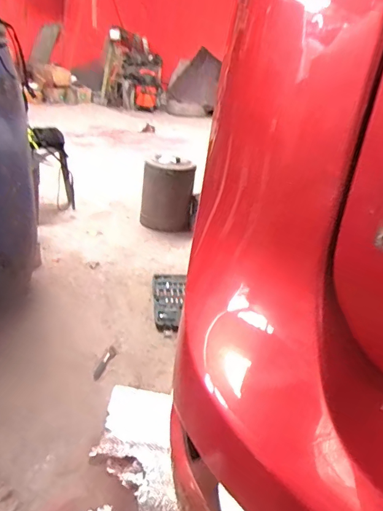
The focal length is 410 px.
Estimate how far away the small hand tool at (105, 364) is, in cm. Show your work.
Edges: (115, 347), (93, 379)
Real size across the line of sight: about 13.2 cm
Size in pixels = sqrt((115 - 93)^2 + (379 - 347)^2) = 39 px
Depth = focal length * real size / size in pixels = 410 * 13.2 / 39 = 138.8 cm
